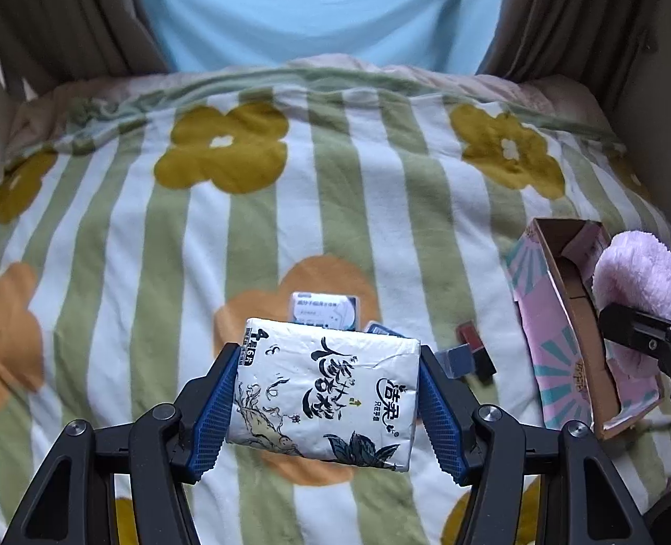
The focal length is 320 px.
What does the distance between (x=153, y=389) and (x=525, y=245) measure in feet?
1.795

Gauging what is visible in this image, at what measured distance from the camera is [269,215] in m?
0.460

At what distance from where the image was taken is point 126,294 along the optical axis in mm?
383

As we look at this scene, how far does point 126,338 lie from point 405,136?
584 mm

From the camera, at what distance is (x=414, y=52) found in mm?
822

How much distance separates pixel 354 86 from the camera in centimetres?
59.7

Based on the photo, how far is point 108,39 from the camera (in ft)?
1.731

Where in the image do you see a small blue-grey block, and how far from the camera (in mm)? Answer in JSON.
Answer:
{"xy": [459, 361], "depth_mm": 350}

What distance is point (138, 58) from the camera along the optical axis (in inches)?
24.85

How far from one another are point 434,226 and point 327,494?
15.68 inches

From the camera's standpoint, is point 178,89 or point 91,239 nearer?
point 91,239

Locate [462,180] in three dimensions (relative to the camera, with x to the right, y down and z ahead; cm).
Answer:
(21.1, -15.2, 47.9)

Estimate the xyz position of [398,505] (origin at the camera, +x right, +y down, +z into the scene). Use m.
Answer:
(0.072, 0.258, 0.277)

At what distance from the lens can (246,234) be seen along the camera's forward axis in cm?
44.5

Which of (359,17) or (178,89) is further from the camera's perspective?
(359,17)

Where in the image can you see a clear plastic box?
(325, 309)

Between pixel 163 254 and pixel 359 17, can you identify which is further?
pixel 359 17

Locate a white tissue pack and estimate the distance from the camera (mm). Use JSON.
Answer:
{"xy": [325, 393], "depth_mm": 96}

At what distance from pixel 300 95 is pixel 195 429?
2.137ft

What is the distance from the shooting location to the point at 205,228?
0.441m
